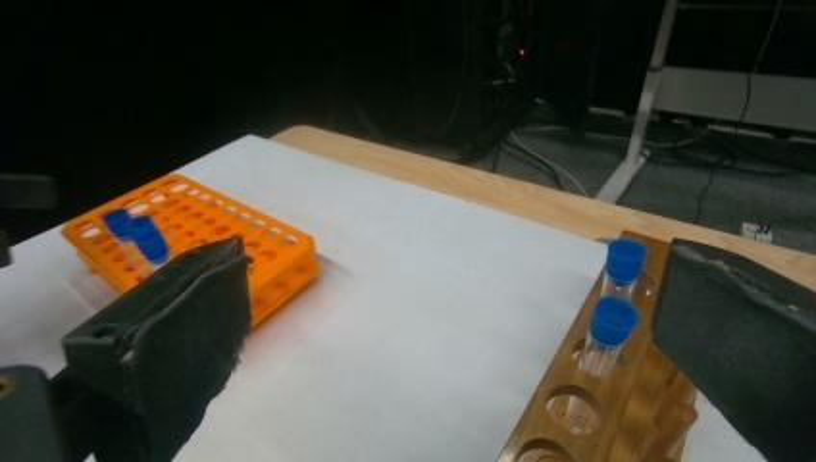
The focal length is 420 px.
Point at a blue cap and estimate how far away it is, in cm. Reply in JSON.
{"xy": [616, 318], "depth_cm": 16.5}
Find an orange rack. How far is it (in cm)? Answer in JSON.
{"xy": [199, 216], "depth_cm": 40.4}
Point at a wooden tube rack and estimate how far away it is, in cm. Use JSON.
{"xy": [636, 405], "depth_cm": 17.9}
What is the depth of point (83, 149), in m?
0.970
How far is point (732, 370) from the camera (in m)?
0.071
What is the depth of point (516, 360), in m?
0.295
